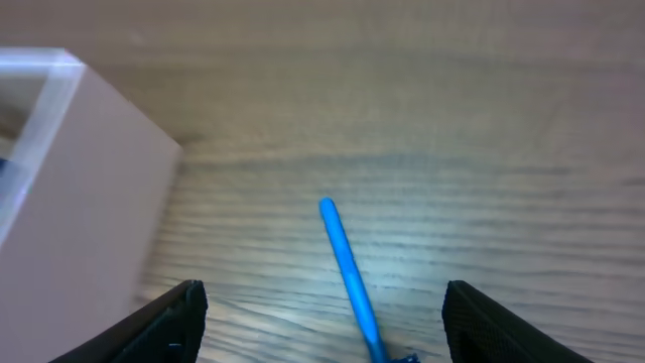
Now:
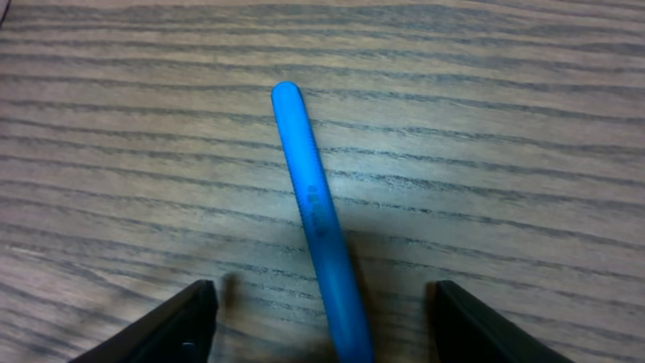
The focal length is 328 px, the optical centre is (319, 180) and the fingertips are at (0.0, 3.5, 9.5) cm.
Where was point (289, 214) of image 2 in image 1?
[333, 266]
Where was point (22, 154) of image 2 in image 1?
[189, 241]
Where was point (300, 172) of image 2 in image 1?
[336, 242]
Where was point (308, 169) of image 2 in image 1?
[340, 240]
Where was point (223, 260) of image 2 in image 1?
[300, 292]
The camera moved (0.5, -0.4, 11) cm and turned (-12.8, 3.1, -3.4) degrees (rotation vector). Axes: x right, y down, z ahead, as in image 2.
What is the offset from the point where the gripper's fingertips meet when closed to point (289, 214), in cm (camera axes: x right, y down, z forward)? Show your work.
Match in image 1: (333, 266)
Lens distortion: small, but the parallax is too slight for a reliable depth
Depth by eye ≈ 11.0 cm
Right of the camera = (x - centre x) · depth / focal length = (289 - 319) · 11.0 / 328 = -1.0 cm
Down from the camera = (y - centre y) · depth / focal length = (214 - 180) · 11.0 / 328 = 1.1 cm
Offset = (right, down, depth) - fingertips = (-1.0, 1.1, 11.0) - (0.0, 3.5, 9.5) = (-1.0, -2.4, 1.5) cm
Between the fingers? no
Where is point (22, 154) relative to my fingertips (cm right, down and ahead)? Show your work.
Match in image 1: (189, 241)
Lens distortion: small
Corrected for the turn = (189, 241) rotated by (12.8, -3.1, 3.4) degrees = (169, 159)
Shift in x = 169 - 22 = 147 px
Pixels from centre = 169 - 319 = -150 px
Depth = (focal length · move right - pixels from centre · move ahead) / shift = (328 · 0.5 - (-150) · 11) / 147 = (164 - (-1650)) / 147 = 1814 / 147 = 12.3 cm
Right of the camera ≈ -11.3 cm
Down from the camera ≈ -1.0 cm
Offset = (right, down, depth) - fingertips = (-11.3, -1.0, 12.3) - (0.0, 3.5, 9.5) = (-11.3, -4.5, 2.8) cm
Between the fingers? no
